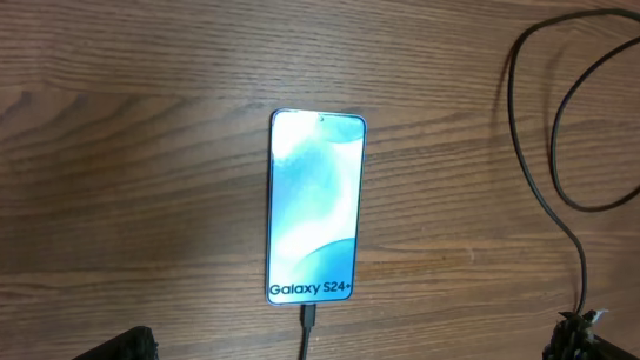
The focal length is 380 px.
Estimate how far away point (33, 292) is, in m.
0.267
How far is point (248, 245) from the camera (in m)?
0.309
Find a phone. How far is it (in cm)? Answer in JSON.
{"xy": [315, 137], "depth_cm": 29.8}
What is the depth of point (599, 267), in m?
0.443
